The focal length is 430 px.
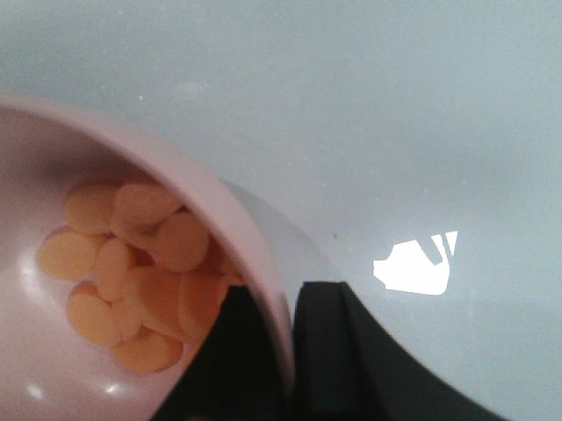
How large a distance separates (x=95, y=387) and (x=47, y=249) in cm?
5.7

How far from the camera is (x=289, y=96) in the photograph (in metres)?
0.148

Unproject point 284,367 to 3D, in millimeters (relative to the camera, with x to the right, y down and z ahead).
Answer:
(1, 32, 84)

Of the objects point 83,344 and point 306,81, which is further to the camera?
point 83,344

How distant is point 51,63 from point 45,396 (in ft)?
0.394

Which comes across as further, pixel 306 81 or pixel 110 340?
pixel 110 340

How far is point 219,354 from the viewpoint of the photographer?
84 millimetres

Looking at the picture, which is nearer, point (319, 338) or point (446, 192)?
point (319, 338)

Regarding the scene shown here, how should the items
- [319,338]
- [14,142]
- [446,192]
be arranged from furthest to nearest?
[446,192]
[14,142]
[319,338]

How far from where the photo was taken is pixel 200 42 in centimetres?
14.7

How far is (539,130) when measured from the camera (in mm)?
140

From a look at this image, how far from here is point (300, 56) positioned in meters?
0.144

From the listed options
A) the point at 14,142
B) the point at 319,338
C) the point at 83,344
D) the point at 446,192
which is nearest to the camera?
the point at 319,338

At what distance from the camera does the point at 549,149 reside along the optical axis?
14.1cm

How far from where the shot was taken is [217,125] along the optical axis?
0.507 ft

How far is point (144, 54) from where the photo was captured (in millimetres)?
151

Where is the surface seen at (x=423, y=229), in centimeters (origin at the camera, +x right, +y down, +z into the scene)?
(5.1, 1.0, 15.3)

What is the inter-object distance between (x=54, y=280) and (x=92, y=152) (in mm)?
62

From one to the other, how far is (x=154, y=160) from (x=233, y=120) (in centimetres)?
3.1

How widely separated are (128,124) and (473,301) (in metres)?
0.138

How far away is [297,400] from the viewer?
8.2cm

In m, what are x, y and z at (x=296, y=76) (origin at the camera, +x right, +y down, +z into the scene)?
(0.006, -0.042, 0.146)

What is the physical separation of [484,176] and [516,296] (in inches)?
1.78
